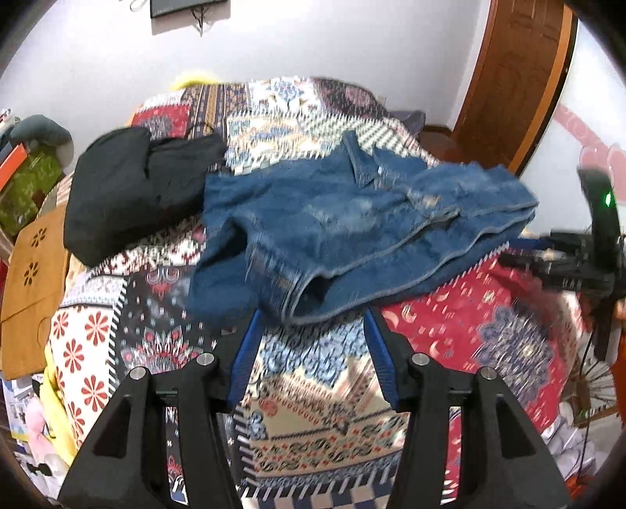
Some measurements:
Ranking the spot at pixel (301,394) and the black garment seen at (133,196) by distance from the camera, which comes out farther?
The black garment seen at (133,196)
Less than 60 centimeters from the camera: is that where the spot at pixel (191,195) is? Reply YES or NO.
YES
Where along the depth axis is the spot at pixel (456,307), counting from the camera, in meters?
~0.207 meters
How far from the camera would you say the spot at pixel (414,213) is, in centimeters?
~23.2 centimeters
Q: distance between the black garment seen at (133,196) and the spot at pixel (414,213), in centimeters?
~30.3 centimeters
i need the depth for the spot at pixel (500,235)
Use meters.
~0.232 meters
